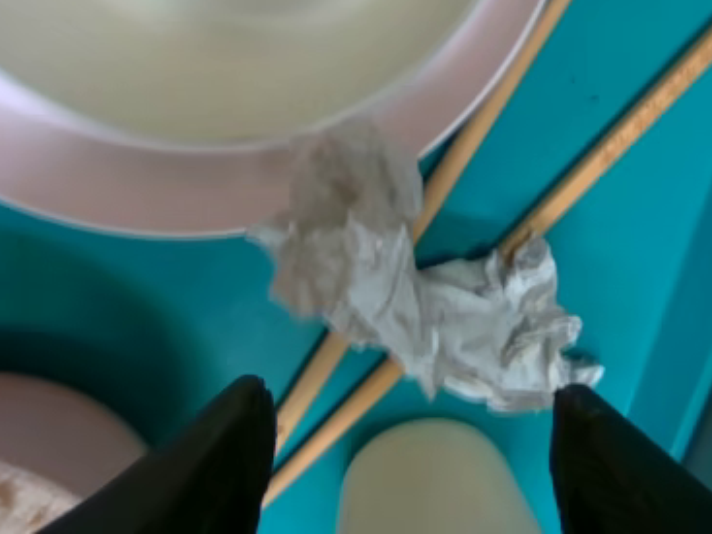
Using clock directions with 12 straight ahead, is the teal plastic tray seen at 138,319 nearer 3 o'clock or 9 o'clock for someone in front of the camera facing it?
3 o'clock
Is the claim 'the teal plastic tray seen at 138,319 is not on the left side of the photo' correct?
no
